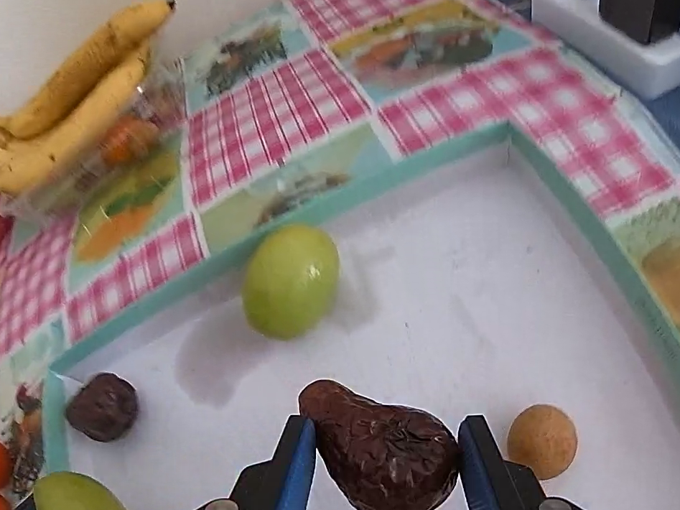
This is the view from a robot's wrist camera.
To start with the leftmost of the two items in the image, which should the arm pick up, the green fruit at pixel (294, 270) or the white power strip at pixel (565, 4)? the green fruit
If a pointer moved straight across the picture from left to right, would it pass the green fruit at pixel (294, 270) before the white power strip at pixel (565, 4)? yes
